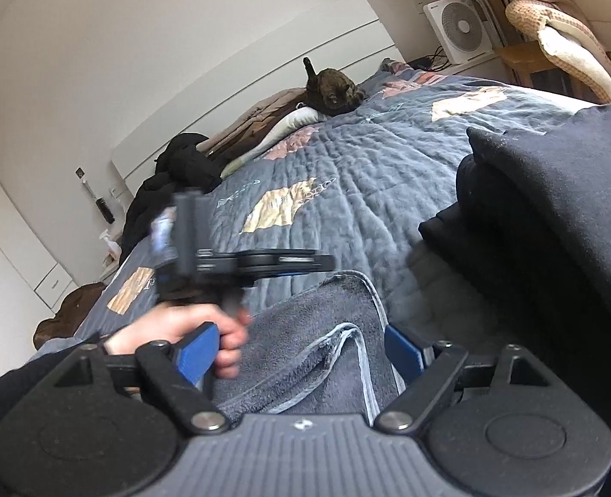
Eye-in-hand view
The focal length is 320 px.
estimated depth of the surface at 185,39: 1.359 m
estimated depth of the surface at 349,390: 0.256 m
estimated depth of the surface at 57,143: 1.573 m
